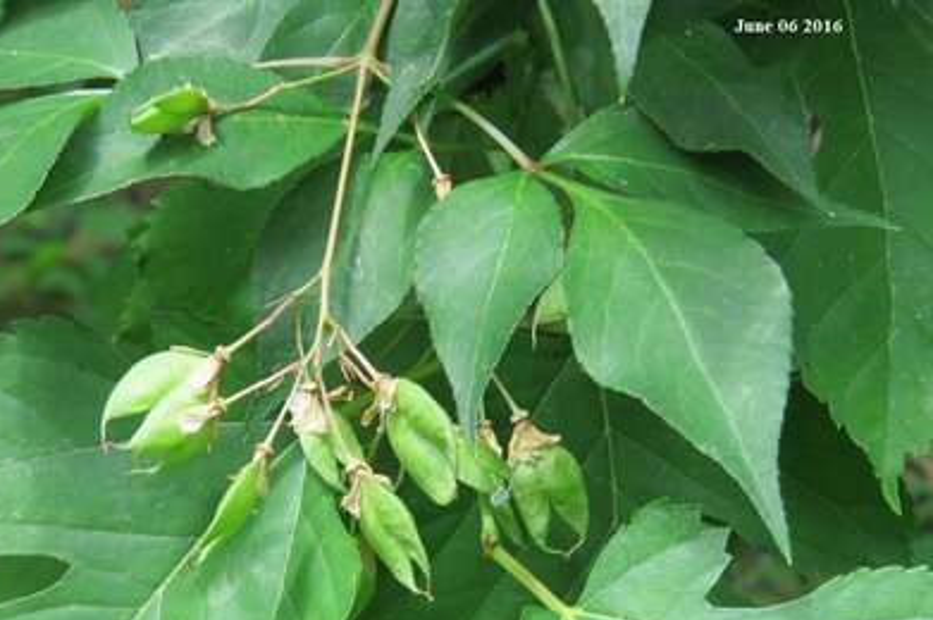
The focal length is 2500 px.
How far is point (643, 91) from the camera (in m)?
0.359
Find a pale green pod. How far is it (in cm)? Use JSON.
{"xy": [423, 439], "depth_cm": 35.0}
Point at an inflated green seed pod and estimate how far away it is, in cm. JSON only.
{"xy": [547, 490], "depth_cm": 36.2}
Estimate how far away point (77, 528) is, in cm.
38.4
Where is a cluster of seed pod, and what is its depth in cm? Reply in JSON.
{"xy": [342, 461], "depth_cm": 35.2}
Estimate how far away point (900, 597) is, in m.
0.364
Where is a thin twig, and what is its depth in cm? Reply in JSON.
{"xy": [285, 89], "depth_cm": 37.1}
